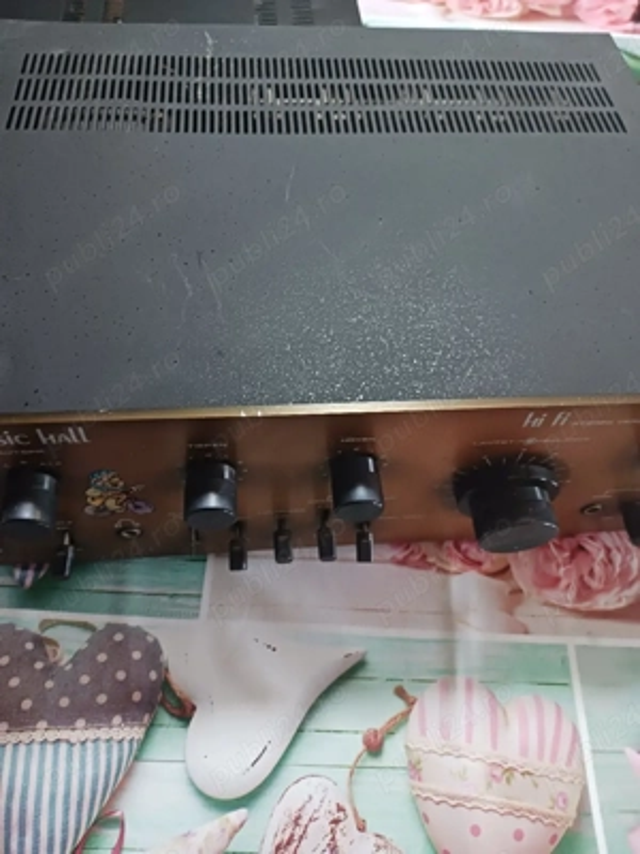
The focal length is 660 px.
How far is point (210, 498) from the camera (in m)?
0.308
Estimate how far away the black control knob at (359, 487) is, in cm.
32.6
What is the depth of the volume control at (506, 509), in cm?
35.7
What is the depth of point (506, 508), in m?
0.341
